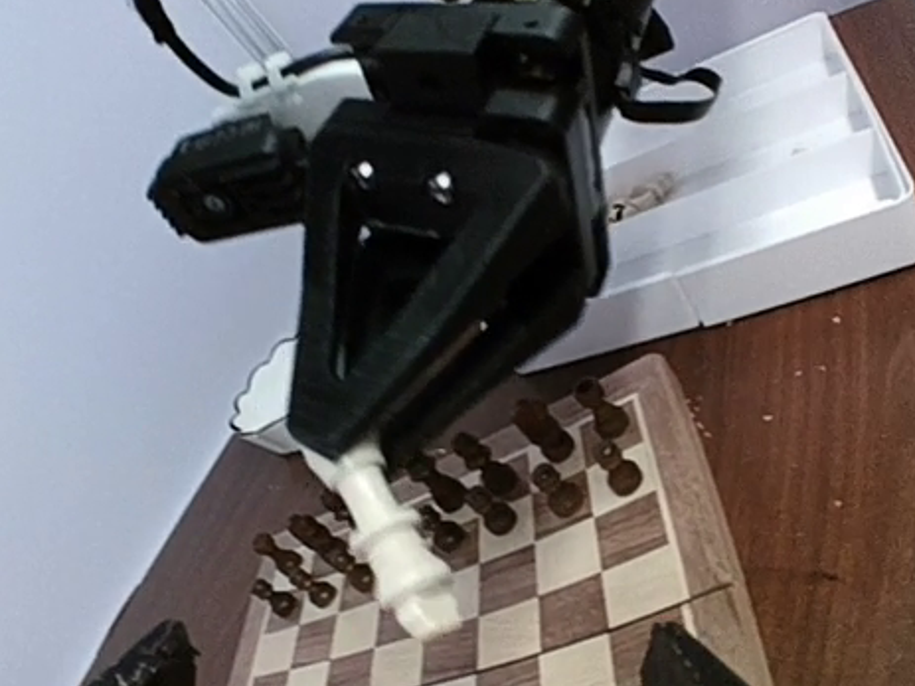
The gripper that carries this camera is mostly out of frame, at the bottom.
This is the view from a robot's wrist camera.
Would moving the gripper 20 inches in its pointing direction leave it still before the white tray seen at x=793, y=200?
no
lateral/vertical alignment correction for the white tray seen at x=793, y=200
8.9 inches right / 0.2 inches up
